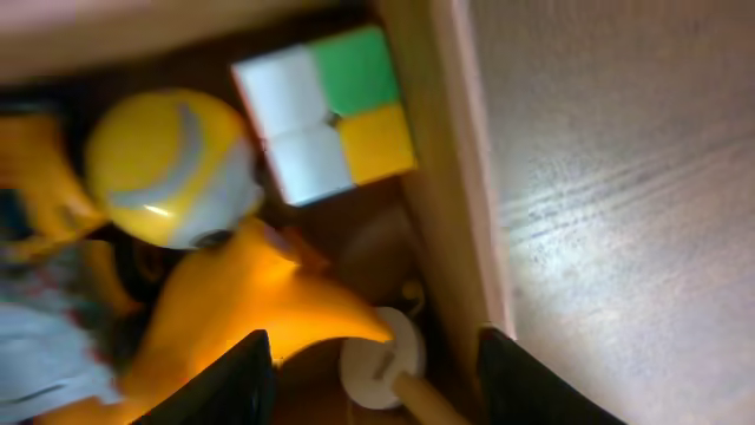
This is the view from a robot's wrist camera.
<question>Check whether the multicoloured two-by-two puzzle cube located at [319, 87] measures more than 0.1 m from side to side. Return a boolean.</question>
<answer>False</answer>
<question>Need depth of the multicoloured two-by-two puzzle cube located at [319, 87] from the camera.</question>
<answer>0.126 m.</answer>
